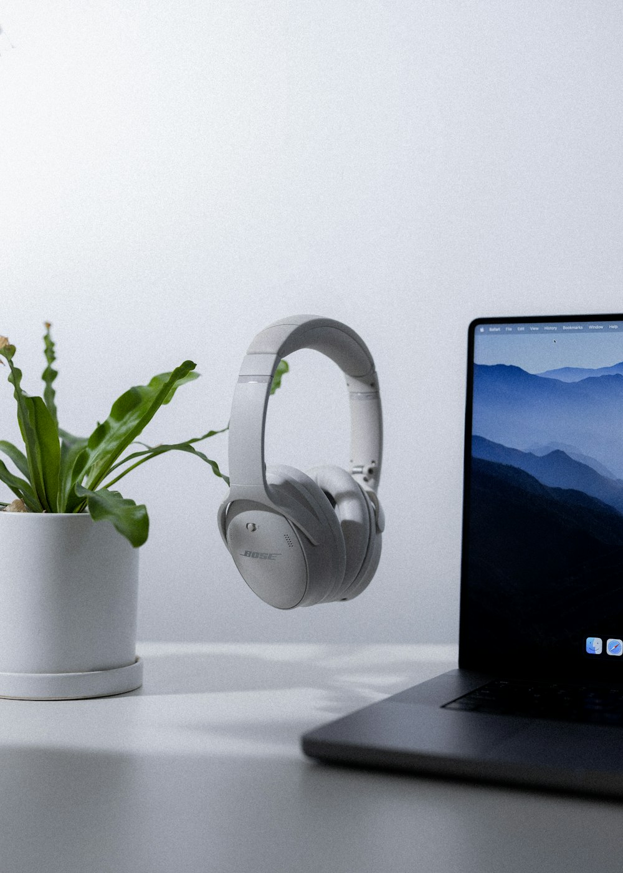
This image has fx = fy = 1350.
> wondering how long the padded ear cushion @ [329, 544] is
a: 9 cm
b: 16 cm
a
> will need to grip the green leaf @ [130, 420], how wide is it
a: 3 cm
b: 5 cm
a
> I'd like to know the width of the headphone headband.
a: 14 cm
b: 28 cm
a
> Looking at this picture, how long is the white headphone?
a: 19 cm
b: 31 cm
a
